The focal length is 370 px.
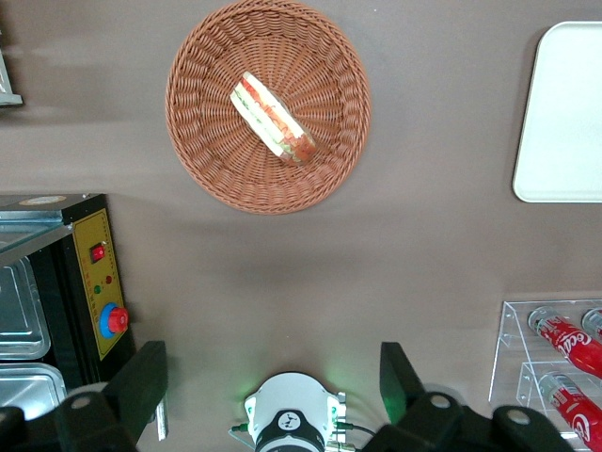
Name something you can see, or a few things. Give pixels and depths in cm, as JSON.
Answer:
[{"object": "black machine", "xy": [80, 282], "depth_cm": 53.0}, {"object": "sandwich", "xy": [273, 118], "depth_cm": 47.9}]

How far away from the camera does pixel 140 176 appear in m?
0.601

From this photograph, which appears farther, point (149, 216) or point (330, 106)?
point (149, 216)

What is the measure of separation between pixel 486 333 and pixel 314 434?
14.53 inches

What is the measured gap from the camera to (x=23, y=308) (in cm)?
52.7

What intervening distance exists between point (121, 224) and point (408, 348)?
57.2 centimetres

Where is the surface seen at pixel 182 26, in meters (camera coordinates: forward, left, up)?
(0.534, 0.179, 0.300)

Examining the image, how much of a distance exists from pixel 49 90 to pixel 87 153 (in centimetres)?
10.4

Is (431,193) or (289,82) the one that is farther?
(431,193)

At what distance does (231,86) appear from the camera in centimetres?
54.9

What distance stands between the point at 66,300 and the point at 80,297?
0.019 metres

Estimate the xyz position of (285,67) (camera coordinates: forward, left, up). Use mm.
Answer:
(538, 27, 242)

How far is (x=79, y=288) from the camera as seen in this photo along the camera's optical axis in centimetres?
52.8

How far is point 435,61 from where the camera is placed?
545 mm

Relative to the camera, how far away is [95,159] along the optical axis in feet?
1.948

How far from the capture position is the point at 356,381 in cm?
72.3

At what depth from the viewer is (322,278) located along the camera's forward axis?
655 mm
